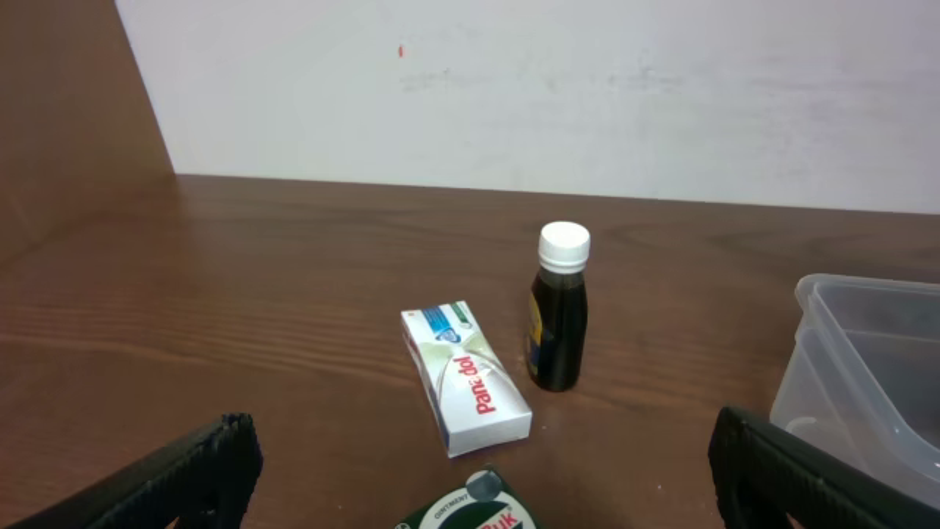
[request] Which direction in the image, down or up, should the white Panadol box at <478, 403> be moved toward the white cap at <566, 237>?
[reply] up
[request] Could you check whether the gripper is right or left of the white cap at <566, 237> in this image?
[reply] left
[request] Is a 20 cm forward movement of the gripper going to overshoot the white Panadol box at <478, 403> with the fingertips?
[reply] Yes.
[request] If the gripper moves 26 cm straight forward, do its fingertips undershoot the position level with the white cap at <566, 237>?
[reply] No.
